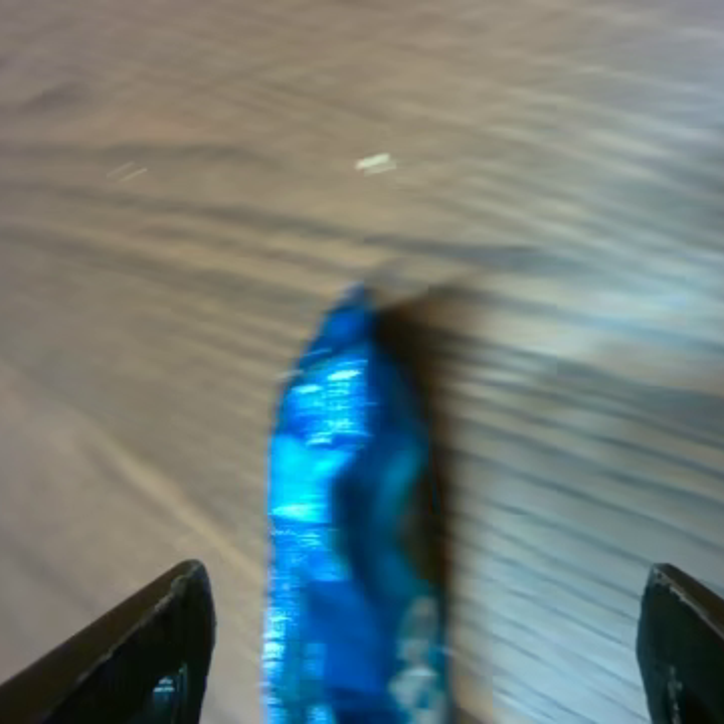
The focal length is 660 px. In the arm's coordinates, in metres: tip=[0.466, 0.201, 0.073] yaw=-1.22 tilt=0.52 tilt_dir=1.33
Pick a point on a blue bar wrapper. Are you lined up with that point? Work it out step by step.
Blue bar wrapper: pixel (354, 626)
Spot straight below the gripper: (558, 457)
Gap right in the picture ≈ -0.042 m
Gap up in the picture ≈ -0.041 m
Picture right, in the arm's axes = (cos(yaw), sin(yaw)) = (cos(-1.22), sin(-1.22)) = (0.344, -0.939)
Picture up, in the arm's axes = (-sin(yaw), cos(yaw)) = (0.939, 0.344)
Move = gap right × picture right + gap up × picture up = -0.042 × (0.344, -0.939) + (-0.041) × (0.939, 0.344) = (-0.053, 0.025) m
Target = tip + move = (0.466, 0.201) + (-0.053, 0.025) = (0.413, 0.226) m
Length of the move = √((-0.053)² + 0.025²) = 0.059 m
Lined up (within 0.02 m)? 0.059 ≥ 0.02, so no
